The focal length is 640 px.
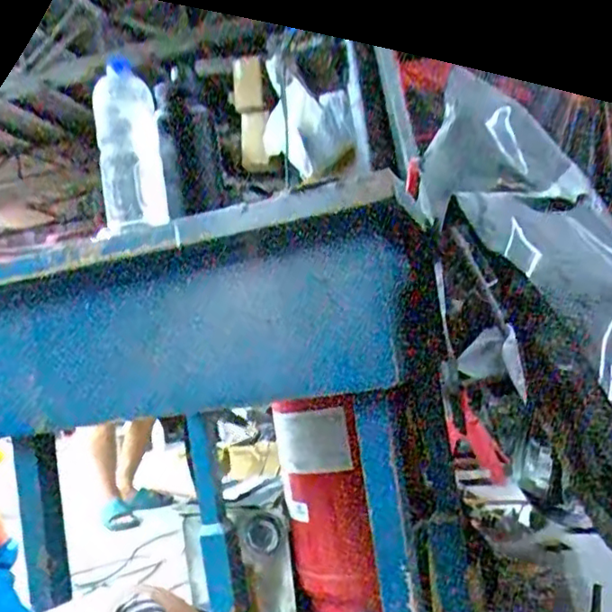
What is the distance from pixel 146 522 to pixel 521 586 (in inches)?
63.26

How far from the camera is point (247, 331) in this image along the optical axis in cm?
72.0

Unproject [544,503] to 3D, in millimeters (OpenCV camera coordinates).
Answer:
(680, 564, 1818)

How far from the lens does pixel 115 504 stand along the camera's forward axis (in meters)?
2.560

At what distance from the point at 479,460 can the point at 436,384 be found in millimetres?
1060

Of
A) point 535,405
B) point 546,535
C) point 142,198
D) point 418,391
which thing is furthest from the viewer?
point 535,405

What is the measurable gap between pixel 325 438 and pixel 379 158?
2.782ft

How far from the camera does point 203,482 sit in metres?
1.317

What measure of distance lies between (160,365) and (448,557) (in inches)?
33.34

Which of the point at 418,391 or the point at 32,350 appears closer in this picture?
the point at 32,350

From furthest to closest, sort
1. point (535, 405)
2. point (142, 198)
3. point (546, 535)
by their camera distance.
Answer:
point (535, 405) → point (546, 535) → point (142, 198)

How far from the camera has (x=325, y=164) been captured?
2260mm

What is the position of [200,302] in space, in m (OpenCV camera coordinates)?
(-0.122, -0.004, 0.736)

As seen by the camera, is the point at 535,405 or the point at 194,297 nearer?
the point at 194,297

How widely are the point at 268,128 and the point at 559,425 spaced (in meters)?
1.664

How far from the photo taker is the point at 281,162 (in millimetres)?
2603

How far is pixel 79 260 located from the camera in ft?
2.658

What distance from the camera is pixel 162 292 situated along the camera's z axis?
29.78 inches

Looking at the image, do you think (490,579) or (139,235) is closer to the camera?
(139,235)

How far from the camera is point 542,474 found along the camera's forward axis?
1.926 meters

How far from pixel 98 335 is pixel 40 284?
0.366ft

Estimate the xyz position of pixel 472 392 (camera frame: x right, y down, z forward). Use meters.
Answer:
(0.662, 0.344, 2.522)

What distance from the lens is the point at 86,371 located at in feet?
2.700
